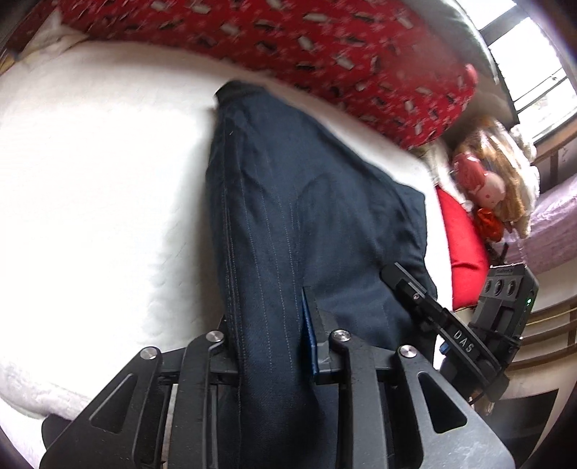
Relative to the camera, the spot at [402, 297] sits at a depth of 172 millimeters.
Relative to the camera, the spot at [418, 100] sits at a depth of 343 millimeters.
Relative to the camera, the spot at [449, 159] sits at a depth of 591 millimeters.
